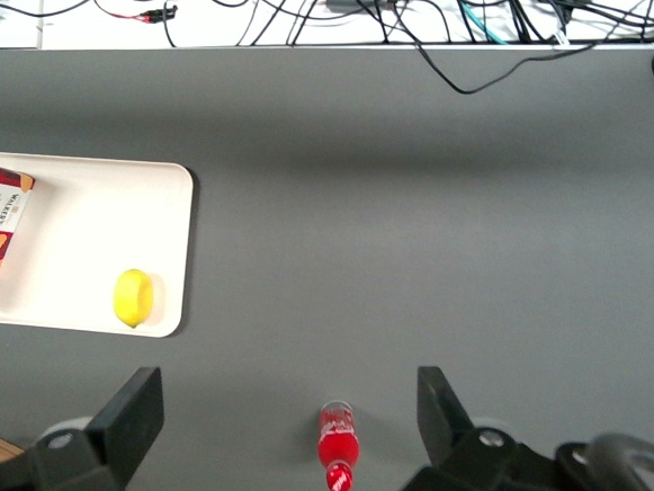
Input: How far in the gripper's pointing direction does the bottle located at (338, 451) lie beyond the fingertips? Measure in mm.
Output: 308 millimetres
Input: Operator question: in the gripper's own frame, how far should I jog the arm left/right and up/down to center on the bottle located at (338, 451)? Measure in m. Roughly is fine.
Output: 0.04 metres right, then 0.24 metres down
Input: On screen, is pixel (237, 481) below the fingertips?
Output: yes
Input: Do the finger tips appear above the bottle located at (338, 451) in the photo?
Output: yes
